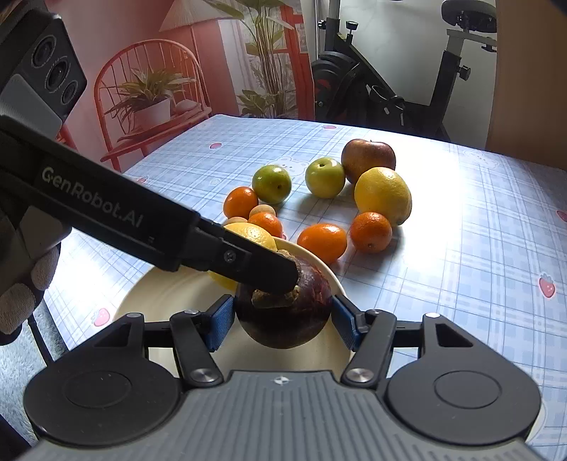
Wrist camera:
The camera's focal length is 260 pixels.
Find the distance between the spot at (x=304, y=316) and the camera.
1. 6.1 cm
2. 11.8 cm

2

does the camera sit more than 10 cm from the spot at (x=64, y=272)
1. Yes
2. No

1

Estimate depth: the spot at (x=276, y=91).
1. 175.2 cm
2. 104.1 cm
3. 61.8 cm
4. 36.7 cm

2

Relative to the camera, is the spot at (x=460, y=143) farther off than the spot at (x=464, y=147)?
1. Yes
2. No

1

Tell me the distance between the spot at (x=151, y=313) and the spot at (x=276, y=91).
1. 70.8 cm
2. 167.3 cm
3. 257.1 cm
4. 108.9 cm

4

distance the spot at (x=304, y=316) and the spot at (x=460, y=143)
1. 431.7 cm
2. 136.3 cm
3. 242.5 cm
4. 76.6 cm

2

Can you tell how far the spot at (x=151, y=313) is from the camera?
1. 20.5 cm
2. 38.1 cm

1

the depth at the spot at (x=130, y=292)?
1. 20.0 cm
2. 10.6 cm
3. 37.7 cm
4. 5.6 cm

1

